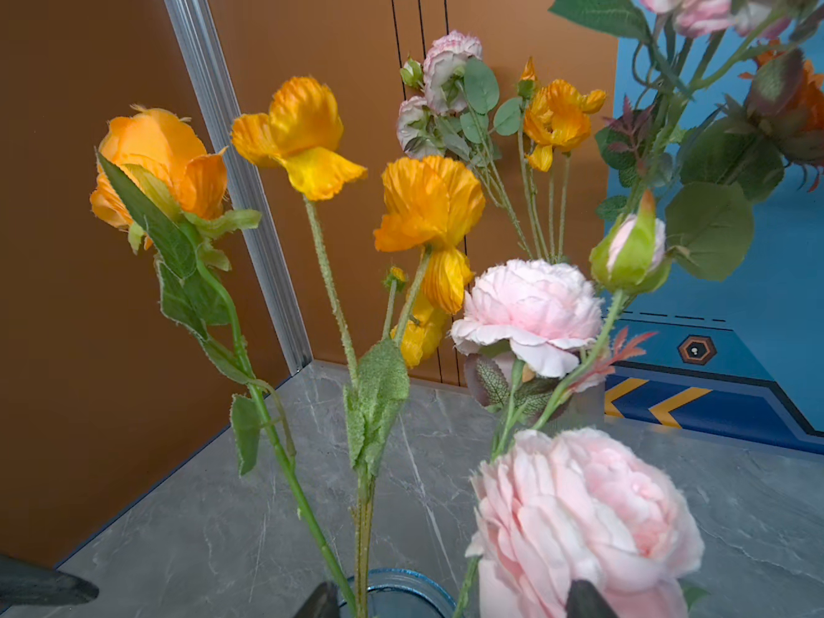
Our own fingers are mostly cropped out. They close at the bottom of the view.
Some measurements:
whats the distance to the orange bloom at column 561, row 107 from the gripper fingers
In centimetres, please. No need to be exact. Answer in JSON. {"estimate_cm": 38}
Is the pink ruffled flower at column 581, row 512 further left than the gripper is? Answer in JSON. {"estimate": false}
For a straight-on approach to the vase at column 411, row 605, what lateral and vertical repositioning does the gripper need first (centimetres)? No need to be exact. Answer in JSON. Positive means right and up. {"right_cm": -2, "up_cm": -13}
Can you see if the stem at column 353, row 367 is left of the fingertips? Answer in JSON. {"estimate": true}
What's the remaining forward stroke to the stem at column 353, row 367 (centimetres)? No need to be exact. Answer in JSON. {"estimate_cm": 13}
